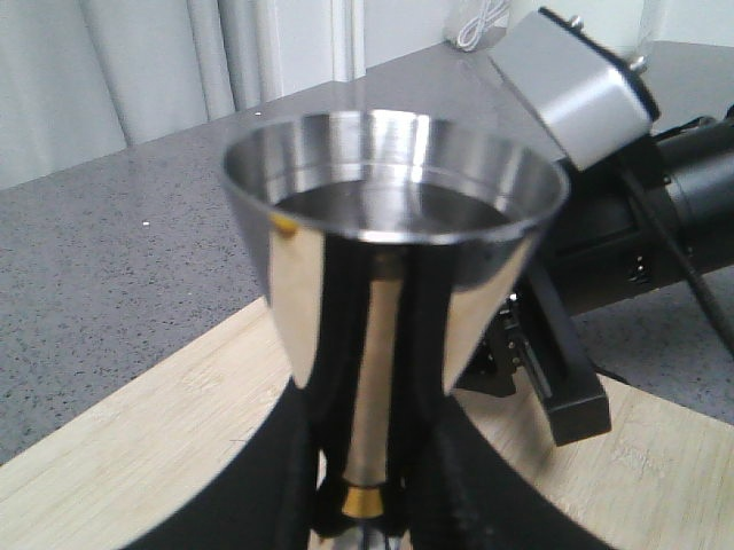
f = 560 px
**Camera distance of the jigger located at x=391, y=262?
A) 2.4 inches
B) 5.1 inches**
A

**Camera distance of the surface at x=6, y=422?
A) 22.8 inches
B) 10.8 inches**
B

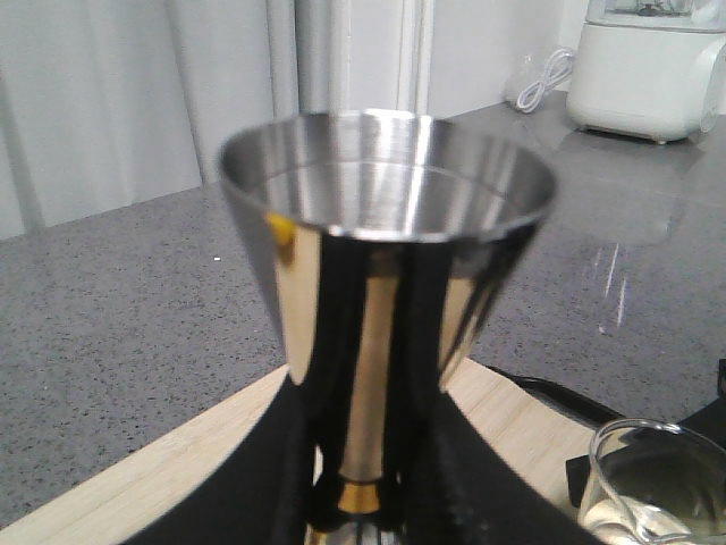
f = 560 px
**Camera distance of the surface at x=296, y=393?
A) 5.6 inches
B) 1.3 inches
C) 2.1 inches
D) 3.4 inches**
D

**Camera distance of the surface at x=475, y=185?
A) 3.9 inches
B) 6.8 inches**
A

